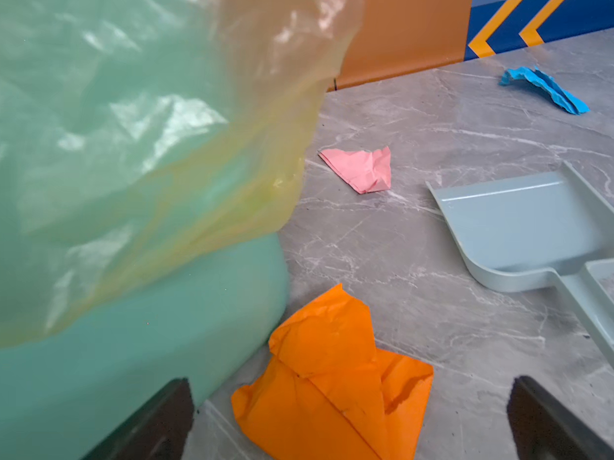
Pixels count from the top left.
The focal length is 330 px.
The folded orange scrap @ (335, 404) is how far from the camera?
18.1 centimeters
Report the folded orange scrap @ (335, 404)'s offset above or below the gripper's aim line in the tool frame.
down by 8.3 centimeters
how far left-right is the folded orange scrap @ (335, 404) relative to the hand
left by 0.7 centimeters
